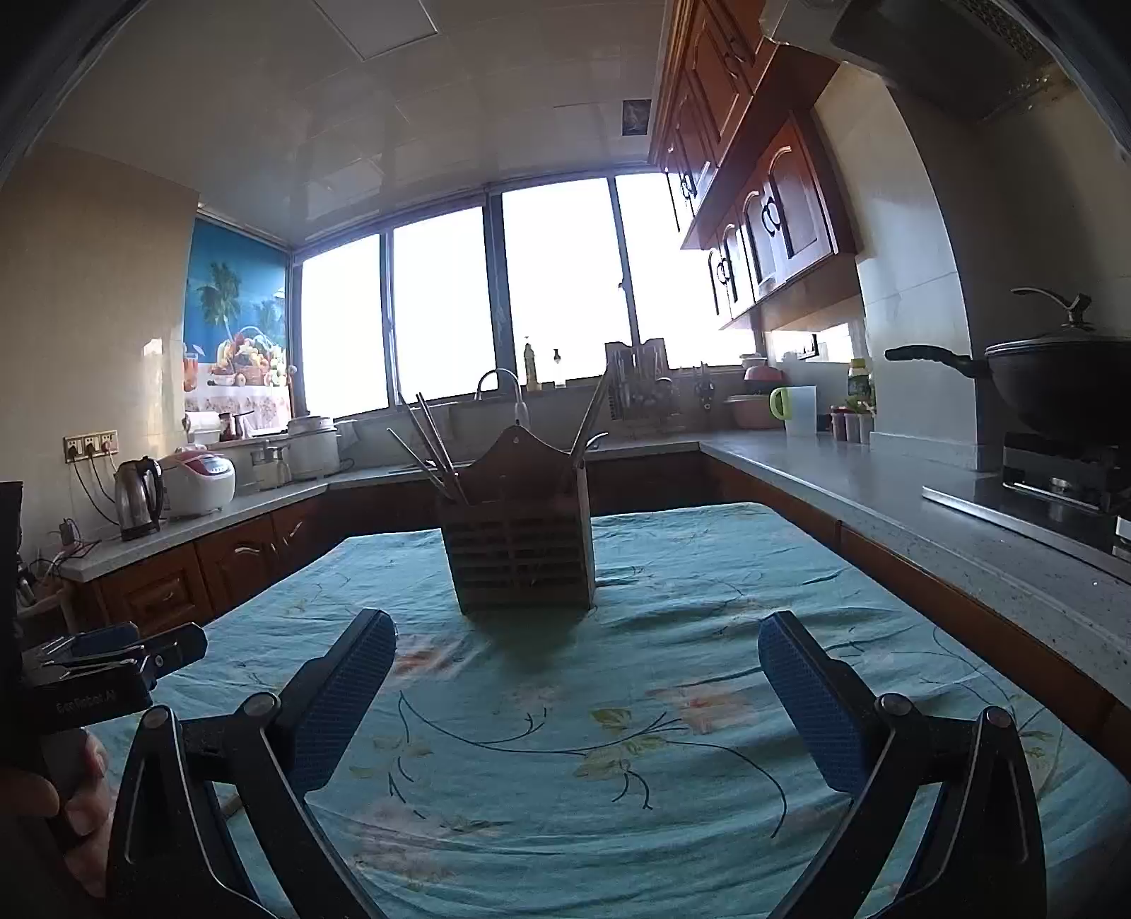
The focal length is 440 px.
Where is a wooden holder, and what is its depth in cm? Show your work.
Location: (520, 547)
Edge pixels: (507, 427), (521, 606)
Apparent span = √((521 − 507)² + (606 − 427)²) = 180 px
Physical span ≈ 17.2 cm
Depth = focal length × physical span ÷ apparent span = 440 × 17.2 ÷ 180 = 42.0 cm
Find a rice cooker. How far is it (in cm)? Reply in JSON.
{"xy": [312, 435], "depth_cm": 162.7}
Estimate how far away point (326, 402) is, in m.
2.033
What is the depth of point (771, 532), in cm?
51.8
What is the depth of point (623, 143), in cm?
153.8
